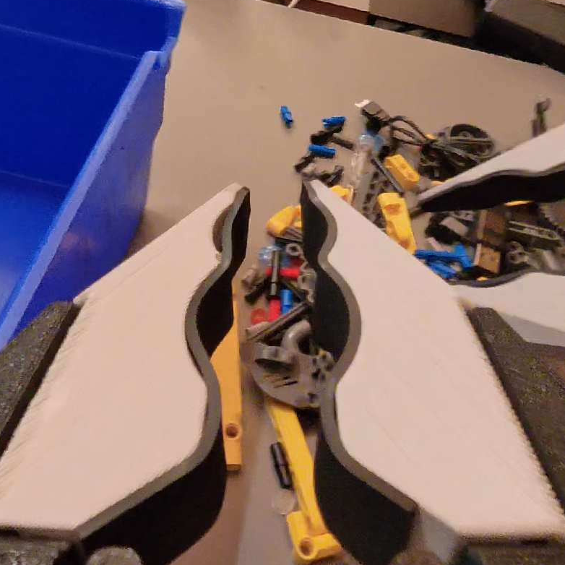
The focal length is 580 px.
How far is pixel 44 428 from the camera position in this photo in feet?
0.25

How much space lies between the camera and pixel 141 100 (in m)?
0.18

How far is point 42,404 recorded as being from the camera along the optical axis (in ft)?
0.26

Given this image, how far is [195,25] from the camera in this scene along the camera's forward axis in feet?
1.27

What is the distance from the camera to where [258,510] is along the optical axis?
210 mm

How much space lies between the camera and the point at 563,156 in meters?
0.19

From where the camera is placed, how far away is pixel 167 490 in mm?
69
